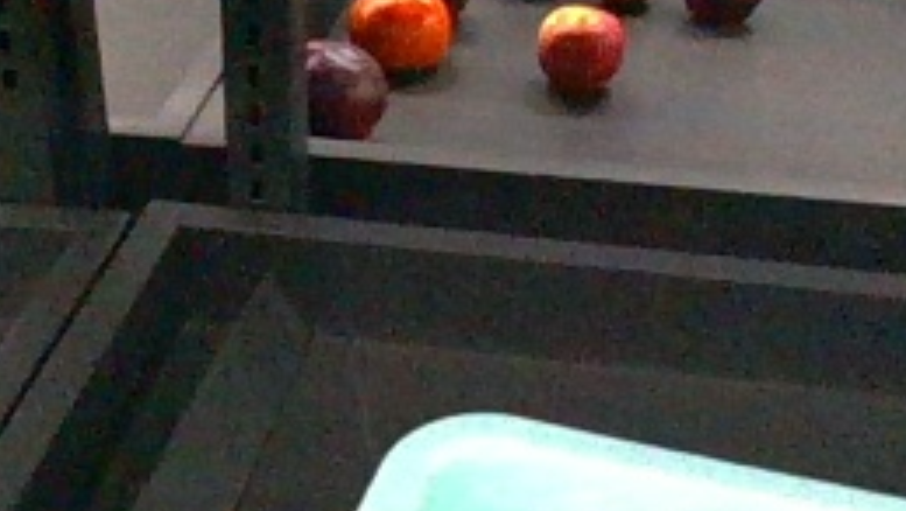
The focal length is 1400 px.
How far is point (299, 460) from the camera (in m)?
0.76
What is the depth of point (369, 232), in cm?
84.7
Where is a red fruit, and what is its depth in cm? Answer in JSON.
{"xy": [582, 40], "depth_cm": 116.4}
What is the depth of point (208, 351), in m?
0.83
